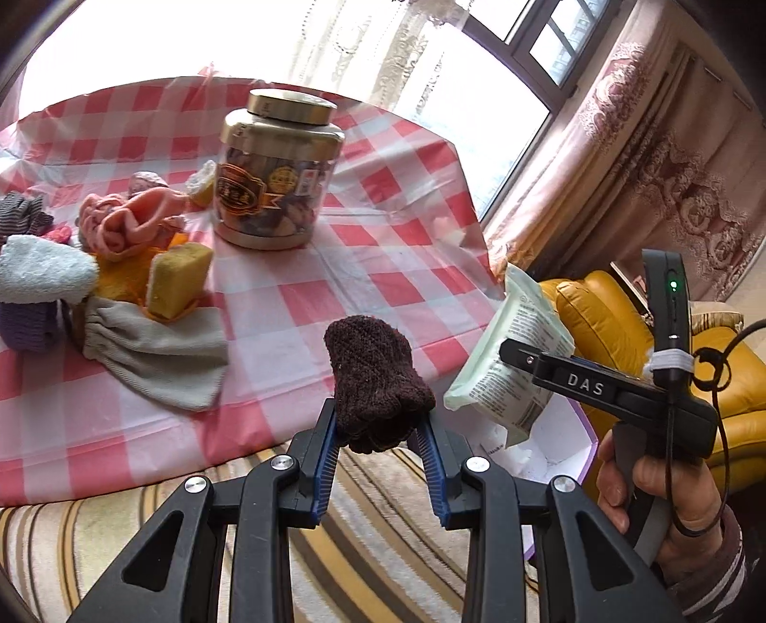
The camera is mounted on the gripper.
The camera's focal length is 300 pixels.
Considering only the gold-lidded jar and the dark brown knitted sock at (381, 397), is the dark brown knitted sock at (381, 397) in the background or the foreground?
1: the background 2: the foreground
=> 2
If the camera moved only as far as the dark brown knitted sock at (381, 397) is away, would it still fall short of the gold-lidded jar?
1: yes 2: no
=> 1
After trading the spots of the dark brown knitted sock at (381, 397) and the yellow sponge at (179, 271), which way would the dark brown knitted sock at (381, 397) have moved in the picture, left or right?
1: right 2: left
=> 2
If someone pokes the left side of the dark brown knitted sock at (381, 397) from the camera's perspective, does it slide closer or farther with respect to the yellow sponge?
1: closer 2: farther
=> 2
